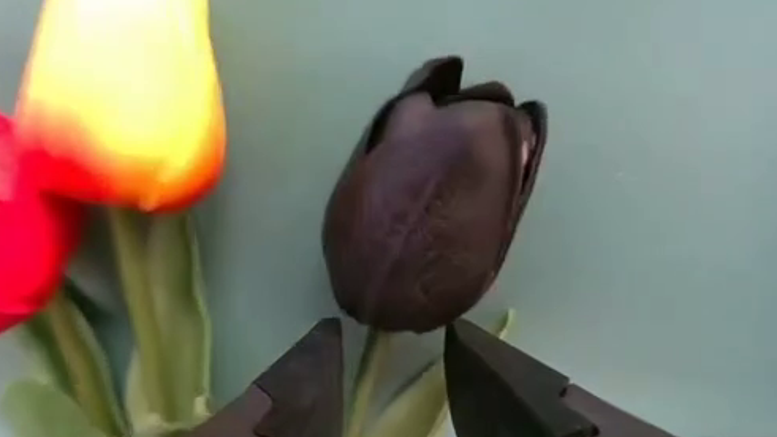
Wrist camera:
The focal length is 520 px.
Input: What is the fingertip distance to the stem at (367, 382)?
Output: 0.016 meters.
